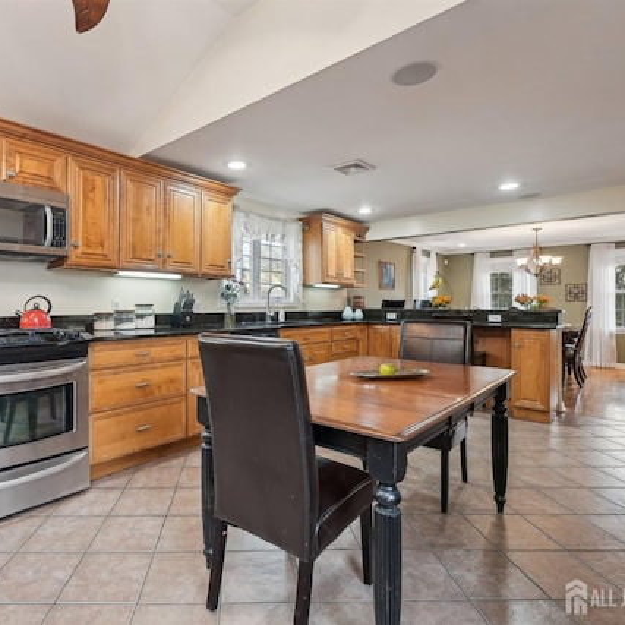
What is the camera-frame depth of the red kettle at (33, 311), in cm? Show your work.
Opposite edges: (36, 294), (36, 329)
Real size parallel to the image plane ≈ 22.7 cm
Size in the image = 329 − 294 = 35 px
Focal length ≈ 420 px
Depth = focal length × real size ÷ size in the image = 420 × 22.7 ÷ 35 = 272.4 cm
